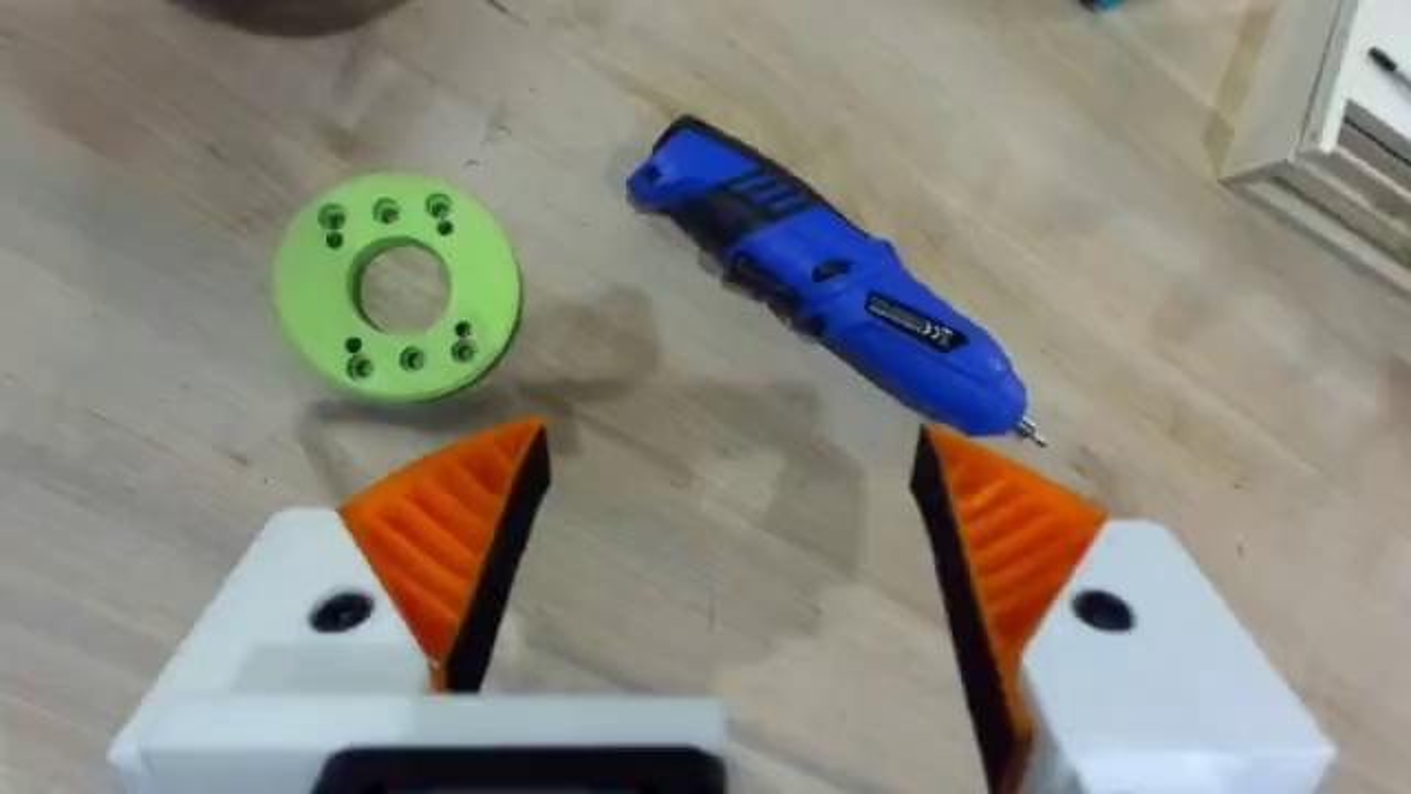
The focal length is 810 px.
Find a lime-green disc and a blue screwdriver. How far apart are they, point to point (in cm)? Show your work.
Lime-green disc: pixel (389, 210), depth ≈ 31.1 cm
Blue screwdriver: pixel (796, 254), depth ≈ 32.8 cm
Gap across the image ≈ 15.9 cm
Depth gap = 32.8 − 31.1 = 1.7 cm
Straight-line distance = √(gap across the image² + depth gap²) = √(15.9² + 1.7²) = 16.0 cm
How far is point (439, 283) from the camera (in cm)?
32.2
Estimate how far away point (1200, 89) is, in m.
0.43
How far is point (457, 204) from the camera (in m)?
0.31
